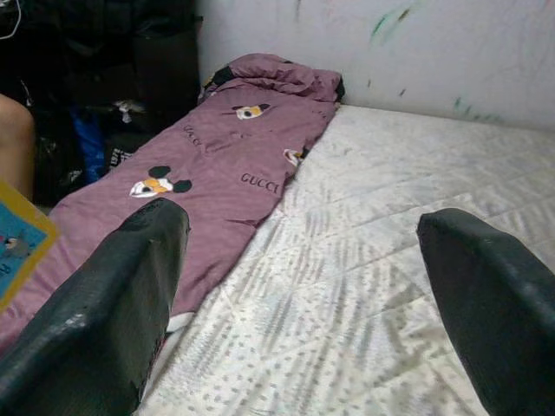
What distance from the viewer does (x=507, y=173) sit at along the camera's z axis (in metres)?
0.918

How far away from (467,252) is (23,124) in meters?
1.214

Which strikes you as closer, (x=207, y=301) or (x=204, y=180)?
(x=207, y=301)

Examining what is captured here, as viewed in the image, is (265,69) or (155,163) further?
(265,69)

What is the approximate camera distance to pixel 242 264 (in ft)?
2.054

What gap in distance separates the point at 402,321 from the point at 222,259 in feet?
1.006

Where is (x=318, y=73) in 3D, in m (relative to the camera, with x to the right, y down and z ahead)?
(0.140, -0.457, 1.229)

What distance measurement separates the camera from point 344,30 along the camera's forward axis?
121.1 cm

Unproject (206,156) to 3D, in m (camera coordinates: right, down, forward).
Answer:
(-0.184, -0.124, 0.910)

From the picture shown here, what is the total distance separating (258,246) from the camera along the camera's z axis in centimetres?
66.8

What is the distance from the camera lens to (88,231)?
0.660m

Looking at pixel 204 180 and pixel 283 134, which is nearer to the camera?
pixel 204 180

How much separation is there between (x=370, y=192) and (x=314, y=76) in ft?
1.914

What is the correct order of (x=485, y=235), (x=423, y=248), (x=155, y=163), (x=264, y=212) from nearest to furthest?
(x=485, y=235)
(x=423, y=248)
(x=264, y=212)
(x=155, y=163)

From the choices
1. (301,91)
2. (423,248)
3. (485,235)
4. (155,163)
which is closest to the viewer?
(485,235)

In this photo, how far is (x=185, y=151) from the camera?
3.055ft

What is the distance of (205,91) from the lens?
1.375 meters

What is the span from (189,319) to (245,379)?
0.121 m

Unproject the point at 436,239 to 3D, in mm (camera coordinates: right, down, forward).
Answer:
(42, 9, 93)

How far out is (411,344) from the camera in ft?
1.657

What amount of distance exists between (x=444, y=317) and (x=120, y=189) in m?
0.812

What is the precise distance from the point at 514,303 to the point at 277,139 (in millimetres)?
936

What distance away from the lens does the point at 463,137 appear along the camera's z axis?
1106mm
